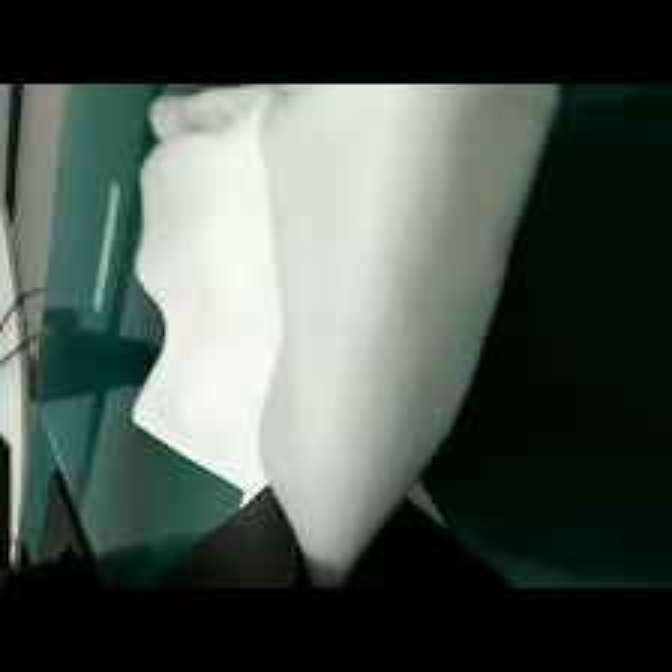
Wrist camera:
> Camera distance of pixel (112, 532)?
(A) 169.4 centimetres
(B) 99.0 centimetres
(C) 57.9 centimetres
(D) 33.9 centimetres
C
> Compare the depth of pixel (163, 550) and pixel (55, 283). Which is farther?
(A) pixel (55, 283)
(B) pixel (163, 550)
A
> Which is closer to where the photo was taken from, pixel (241, 538) or pixel (70, 484)?
(A) pixel (70, 484)
(B) pixel (241, 538)
B
